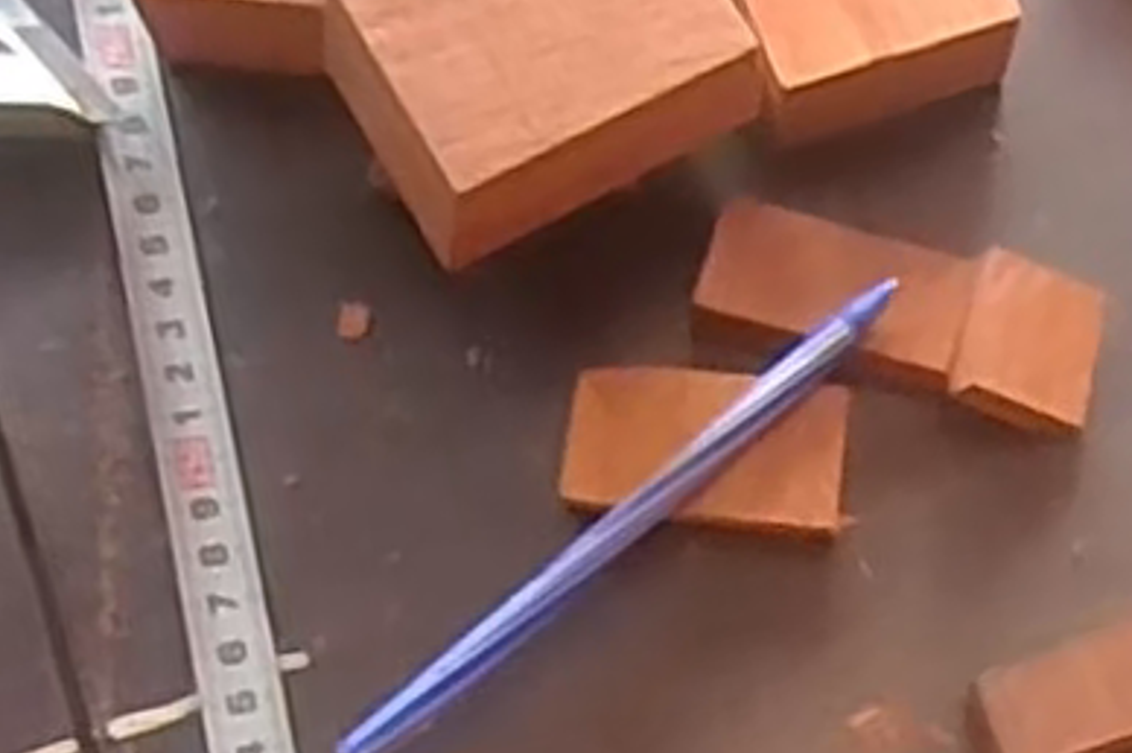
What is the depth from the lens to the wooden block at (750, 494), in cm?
37.1
